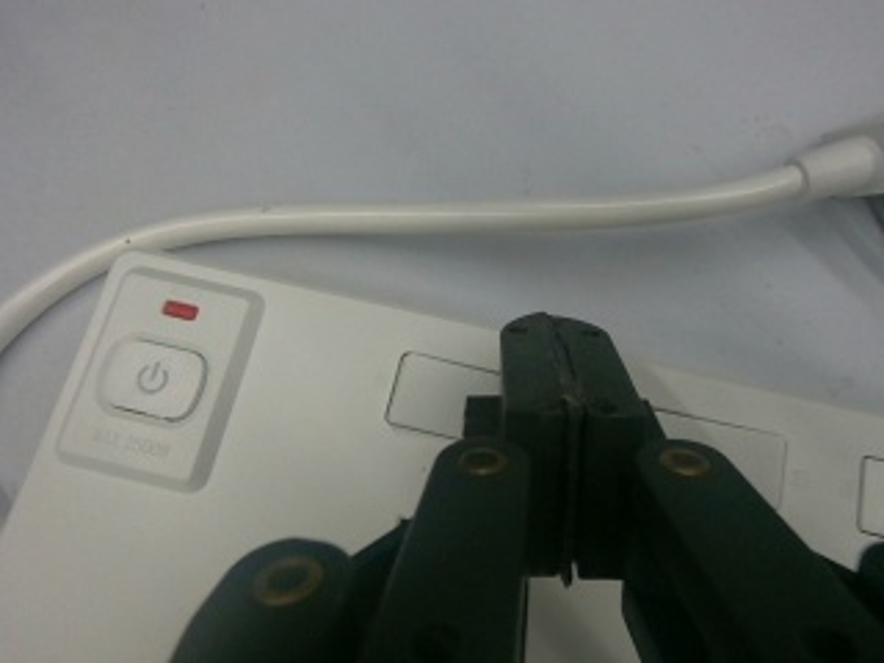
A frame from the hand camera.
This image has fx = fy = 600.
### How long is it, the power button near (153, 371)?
about 1.9 centimetres

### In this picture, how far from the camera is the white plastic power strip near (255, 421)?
about 11.2 centimetres

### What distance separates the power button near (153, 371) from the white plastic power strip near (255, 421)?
about 2.1 centimetres

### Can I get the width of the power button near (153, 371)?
about 1.4 centimetres

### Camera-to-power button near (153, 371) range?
about 11.2 centimetres

